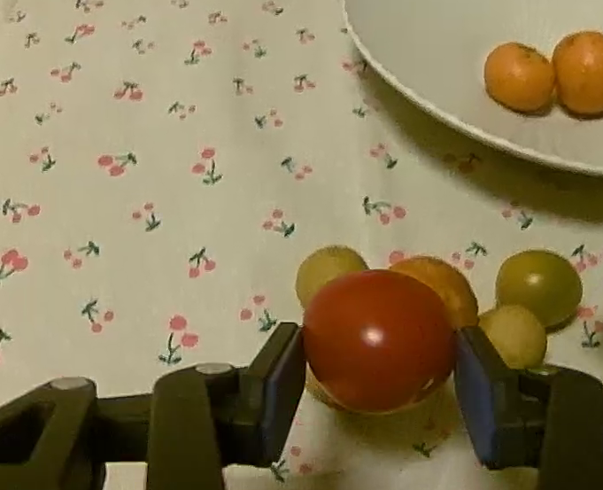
Estimate the distance between the camera and the red tomato at pixel (379, 340). Use millimeters. No need to be exact. Just the number.

141

Is the distance from the camera to point (138, 342) greater than the distance to point (210, 418)? (Y/N)

Y.

is point (392, 152) closer than 400 mm to the camera
(Y/N)

Y.

Estimate the distance between the camera and point (342, 268). Use millimeters. No need to be exact. Just the number.

220

distance from the red tomato at pixel (379, 340) to point (210, 418), in millimeters? No need to be exact. Just the number.

57

For the log: distance between point (342, 268) and point (350, 201), in millimeters? No need to be exact. Just the number.

55

